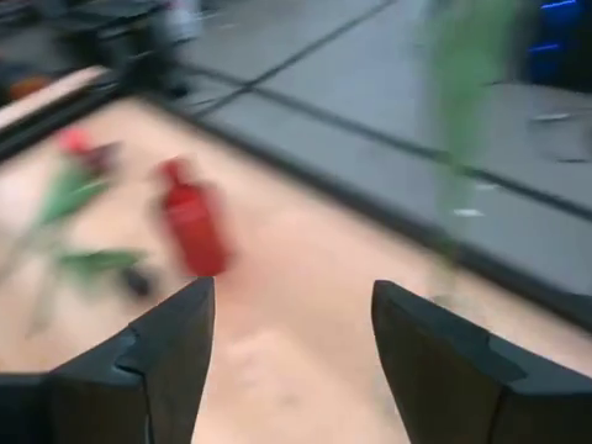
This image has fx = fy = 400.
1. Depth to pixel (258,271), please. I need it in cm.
41.1
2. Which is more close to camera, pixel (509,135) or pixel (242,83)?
pixel (509,135)
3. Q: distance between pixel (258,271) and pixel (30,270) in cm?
26.8
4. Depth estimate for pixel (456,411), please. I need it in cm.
7.1
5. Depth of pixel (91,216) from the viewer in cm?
48.5
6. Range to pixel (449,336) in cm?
7.5
